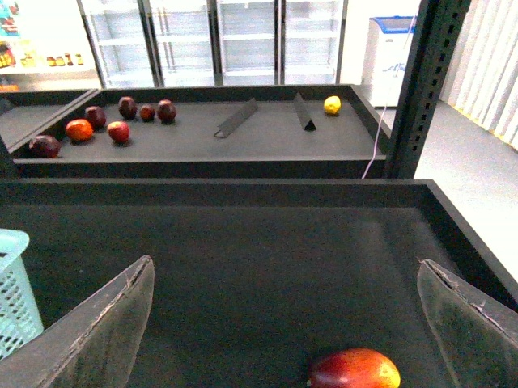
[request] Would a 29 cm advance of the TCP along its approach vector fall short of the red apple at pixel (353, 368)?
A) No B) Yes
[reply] A
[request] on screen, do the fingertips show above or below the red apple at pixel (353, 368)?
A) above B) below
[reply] A
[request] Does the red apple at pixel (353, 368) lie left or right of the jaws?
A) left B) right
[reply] B
